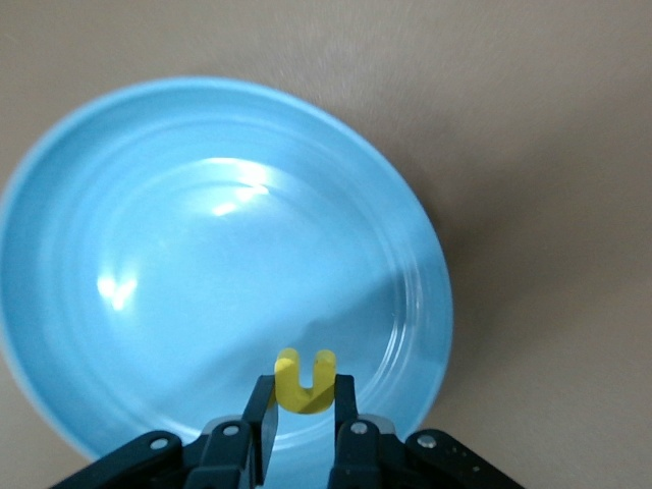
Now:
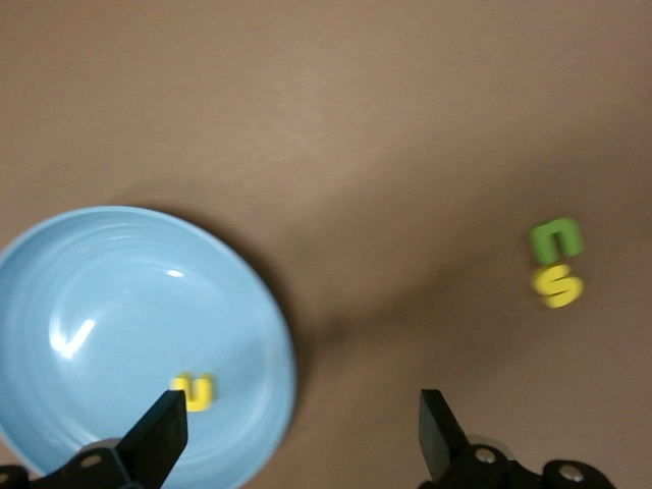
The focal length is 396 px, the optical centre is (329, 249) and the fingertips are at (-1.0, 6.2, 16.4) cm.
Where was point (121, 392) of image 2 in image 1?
[195, 358]
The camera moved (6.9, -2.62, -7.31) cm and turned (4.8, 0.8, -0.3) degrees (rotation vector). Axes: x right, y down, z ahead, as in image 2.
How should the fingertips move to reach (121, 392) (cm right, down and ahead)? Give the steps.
Same point in image 1: (195, 358)
Lens distortion: small
Corrected for the turn = (195, 358) rotated by (-4.8, -0.8, 0.3) degrees = (184, 395)
Disparity in x = 184 − 121 = 63 px
Pixels from centre = 184 − 329 = -145 px
Depth = (focal length × move right − pixels from centre × move ahead) / disparity = (396 × 6.9 − (-145) × (-7.31)) / 63 = (2732.4 − 1059.95) / 63 = 1672.45 / 63 = 26.5 cm
Right of the camera ≈ -14.0 cm
Down from the camera ≈ 9.7 cm
Offset = (right, down, depth) − fingertips = (-14.0, 9.7, 26.5) − (-1.0, 6.2, 16.4) = (-13.0, 3.5, 10.1) cm
If I closed now, would that point be between the fingertips? no
